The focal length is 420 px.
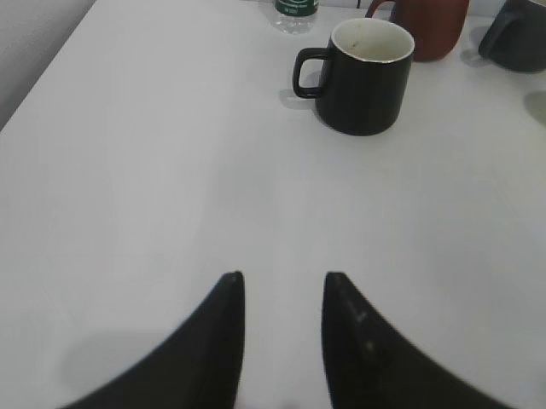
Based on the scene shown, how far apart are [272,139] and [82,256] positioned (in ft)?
0.677

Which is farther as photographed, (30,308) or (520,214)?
(520,214)

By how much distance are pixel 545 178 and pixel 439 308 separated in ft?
0.646

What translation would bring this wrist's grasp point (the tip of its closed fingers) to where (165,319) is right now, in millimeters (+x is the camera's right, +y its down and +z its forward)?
(-78, 55, 177)

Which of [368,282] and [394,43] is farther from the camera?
[394,43]

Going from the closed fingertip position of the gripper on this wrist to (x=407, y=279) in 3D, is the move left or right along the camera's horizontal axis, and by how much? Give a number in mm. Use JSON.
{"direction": "right", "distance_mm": 101}

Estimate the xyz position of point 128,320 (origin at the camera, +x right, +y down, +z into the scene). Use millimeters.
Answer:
(-101, 91, 295)

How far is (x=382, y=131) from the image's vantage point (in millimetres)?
443

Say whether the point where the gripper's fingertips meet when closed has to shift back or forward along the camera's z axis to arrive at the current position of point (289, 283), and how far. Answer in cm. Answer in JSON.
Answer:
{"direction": "forward", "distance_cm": 20.0}

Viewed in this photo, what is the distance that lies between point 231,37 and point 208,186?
0.267m

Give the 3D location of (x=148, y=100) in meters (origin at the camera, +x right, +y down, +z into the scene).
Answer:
(-0.138, -0.099, 0.463)

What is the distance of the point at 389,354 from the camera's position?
7.7cm

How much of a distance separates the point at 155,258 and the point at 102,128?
172mm

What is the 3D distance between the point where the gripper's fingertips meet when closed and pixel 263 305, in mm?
193

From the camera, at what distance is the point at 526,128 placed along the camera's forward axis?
1.508 feet

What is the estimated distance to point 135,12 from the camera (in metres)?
0.590

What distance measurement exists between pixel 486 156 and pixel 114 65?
1.399ft

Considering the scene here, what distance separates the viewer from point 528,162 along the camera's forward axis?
423mm

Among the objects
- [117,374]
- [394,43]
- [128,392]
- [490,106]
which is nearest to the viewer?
[128,392]

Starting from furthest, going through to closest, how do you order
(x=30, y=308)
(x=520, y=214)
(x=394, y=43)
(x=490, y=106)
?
(x=490, y=106)
(x=394, y=43)
(x=520, y=214)
(x=30, y=308)

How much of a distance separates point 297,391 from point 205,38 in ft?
1.469

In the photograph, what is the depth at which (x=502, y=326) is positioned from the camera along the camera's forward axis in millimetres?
304

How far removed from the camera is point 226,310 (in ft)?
0.306

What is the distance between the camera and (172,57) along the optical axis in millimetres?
521

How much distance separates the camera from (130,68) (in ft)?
1.642

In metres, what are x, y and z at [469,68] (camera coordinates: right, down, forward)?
(0.248, -0.154, 0.536)
